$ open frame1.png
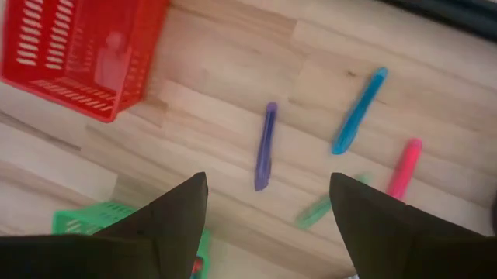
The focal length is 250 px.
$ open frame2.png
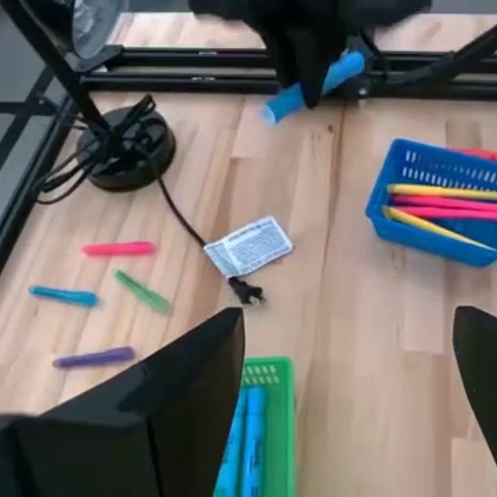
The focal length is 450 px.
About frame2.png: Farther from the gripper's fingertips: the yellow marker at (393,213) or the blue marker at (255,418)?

yellow marker

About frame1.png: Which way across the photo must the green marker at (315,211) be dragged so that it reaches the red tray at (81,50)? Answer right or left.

left

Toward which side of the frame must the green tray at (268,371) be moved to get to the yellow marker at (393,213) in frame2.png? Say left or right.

right

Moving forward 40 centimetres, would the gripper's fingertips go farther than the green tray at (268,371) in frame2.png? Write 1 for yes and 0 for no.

1

